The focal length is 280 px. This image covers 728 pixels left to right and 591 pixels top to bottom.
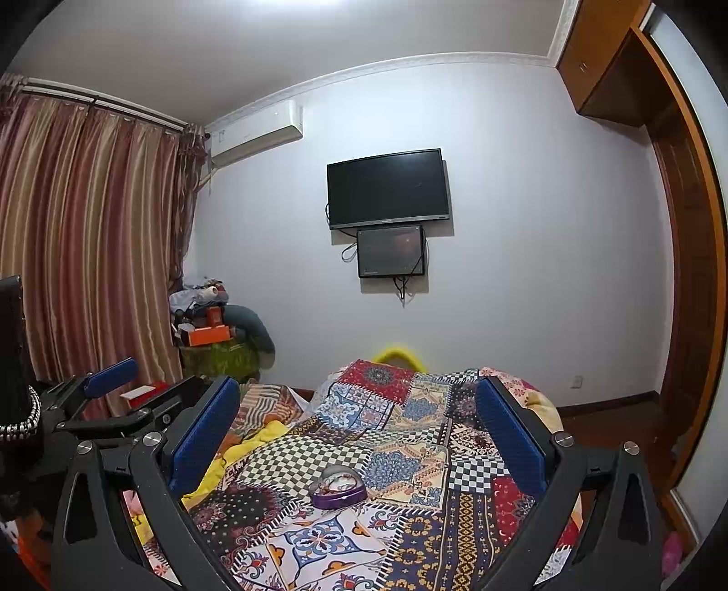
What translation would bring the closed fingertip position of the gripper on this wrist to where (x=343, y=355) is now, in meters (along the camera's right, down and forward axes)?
(-0.076, 0.325, 1.705)

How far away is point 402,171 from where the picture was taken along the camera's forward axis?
4.994 feet

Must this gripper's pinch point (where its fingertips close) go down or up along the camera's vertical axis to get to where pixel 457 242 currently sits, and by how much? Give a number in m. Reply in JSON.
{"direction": "up", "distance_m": 0.372}

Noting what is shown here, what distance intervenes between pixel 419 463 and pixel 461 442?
16.5 centimetres

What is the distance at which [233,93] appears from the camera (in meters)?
1.66

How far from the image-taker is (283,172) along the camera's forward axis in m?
1.85

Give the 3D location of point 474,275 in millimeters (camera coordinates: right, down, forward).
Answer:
(690, -145, 1519)

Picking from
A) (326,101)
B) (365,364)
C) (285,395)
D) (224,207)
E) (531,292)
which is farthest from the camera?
(224,207)

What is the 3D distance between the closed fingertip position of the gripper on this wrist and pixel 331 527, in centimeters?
35.5

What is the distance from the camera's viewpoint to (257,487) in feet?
1.41

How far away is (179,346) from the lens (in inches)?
65.66

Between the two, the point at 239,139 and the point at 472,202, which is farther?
the point at 239,139

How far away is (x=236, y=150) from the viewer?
1.88 meters

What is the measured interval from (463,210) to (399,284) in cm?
59.3

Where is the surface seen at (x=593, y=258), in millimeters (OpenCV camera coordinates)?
(1460, -260, 1243)

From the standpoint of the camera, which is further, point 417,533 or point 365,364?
point 365,364

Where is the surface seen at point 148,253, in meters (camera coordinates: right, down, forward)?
(-1.509, -0.348, 1.638)

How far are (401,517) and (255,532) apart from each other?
0.23 metres

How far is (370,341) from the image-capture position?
5.789ft

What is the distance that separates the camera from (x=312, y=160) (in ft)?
5.81

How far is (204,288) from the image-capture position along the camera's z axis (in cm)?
186.8

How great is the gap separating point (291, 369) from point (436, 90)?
87.67 inches

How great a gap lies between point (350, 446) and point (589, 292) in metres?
1.65

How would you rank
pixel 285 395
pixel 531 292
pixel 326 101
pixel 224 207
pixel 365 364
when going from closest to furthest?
pixel 365 364 → pixel 285 395 → pixel 531 292 → pixel 326 101 → pixel 224 207

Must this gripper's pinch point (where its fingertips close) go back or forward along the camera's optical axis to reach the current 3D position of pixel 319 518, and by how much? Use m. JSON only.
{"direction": "forward", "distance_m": 0.224}

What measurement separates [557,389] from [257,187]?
2.55 m

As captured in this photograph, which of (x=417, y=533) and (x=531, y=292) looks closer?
(x=417, y=533)
